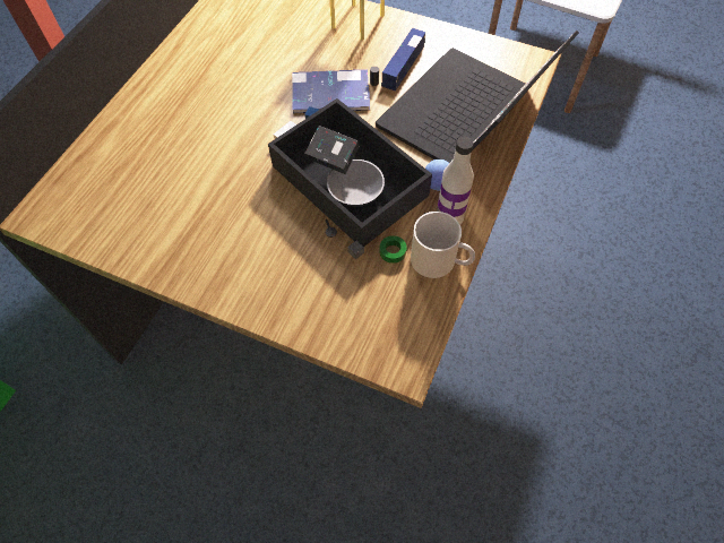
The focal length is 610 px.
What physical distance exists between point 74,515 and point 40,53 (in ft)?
5.444

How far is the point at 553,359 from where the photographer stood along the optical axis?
195.8 centimetres

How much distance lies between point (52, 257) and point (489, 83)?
45.31 inches

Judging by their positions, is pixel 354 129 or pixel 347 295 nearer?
pixel 347 295

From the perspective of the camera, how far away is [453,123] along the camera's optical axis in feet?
4.654

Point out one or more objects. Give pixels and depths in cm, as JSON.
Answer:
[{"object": "book", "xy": [330, 88], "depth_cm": 147.8}, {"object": "box", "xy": [403, 59], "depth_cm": 148.1}, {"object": "bowl", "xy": [356, 183], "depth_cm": 133.8}, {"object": "mug", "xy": [438, 238], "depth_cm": 125.5}]

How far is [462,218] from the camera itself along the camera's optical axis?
127.3 centimetres

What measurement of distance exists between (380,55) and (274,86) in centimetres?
28.6

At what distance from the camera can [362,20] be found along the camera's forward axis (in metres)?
1.534

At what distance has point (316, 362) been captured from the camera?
1153mm

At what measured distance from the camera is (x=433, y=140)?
1.391 m

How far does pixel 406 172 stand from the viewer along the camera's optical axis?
1.322 metres

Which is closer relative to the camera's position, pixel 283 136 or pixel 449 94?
pixel 283 136

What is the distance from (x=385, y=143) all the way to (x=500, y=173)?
27.0 cm

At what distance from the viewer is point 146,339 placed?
2003mm

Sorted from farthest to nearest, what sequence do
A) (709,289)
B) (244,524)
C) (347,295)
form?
(709,289) → (244,524) → (347,295)

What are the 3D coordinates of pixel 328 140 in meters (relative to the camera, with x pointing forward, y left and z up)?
(1.300, 0.072, 0.280)

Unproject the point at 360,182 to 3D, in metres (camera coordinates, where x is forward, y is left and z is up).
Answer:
(1.340, 0.004, 0.196)
